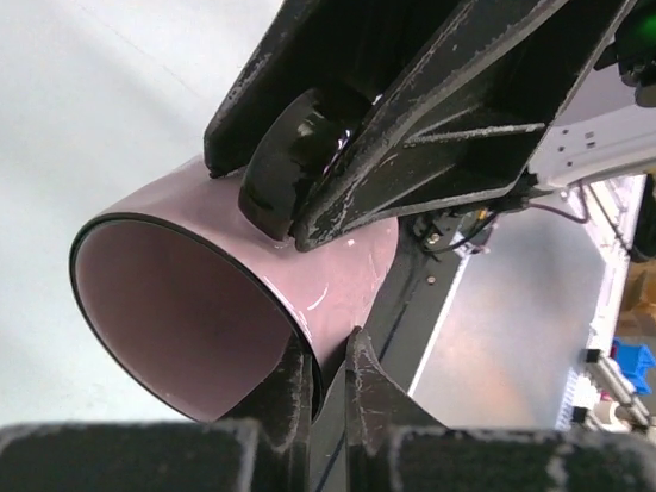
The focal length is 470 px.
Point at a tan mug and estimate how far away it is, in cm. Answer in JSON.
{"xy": [188, 294], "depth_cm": 17.4}
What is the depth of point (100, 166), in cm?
37.9
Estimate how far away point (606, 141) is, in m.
0.463
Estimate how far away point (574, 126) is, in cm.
48.8
